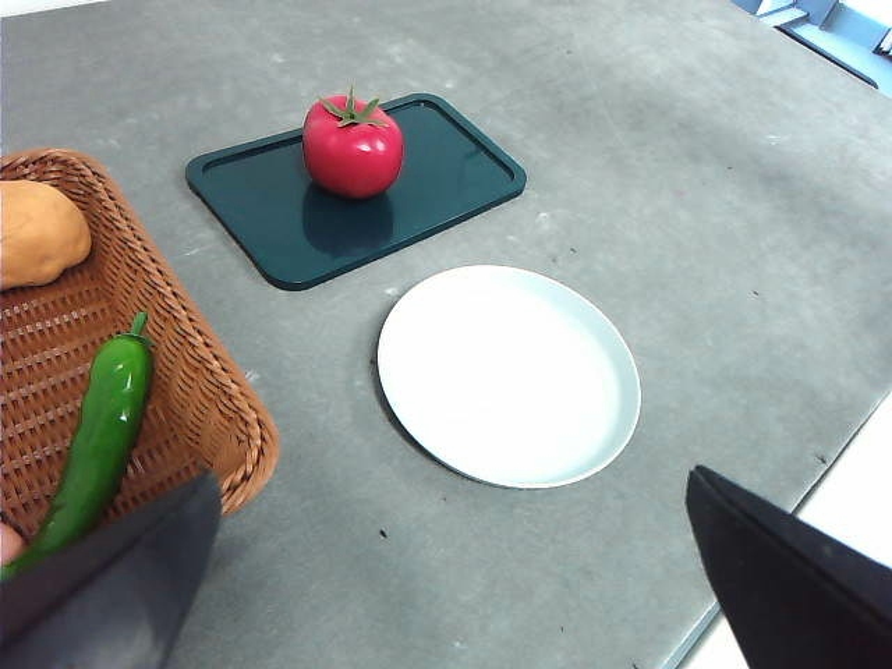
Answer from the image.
Relative to the camera, the fruit sits at a depth of 15.1 inches.
The depth at the plate is 17.9 inches.
Measured across, the tomato comes to 3.1 inches.
Depth-wise, of the tomato and the green pepper, the nearer is the green pepper.
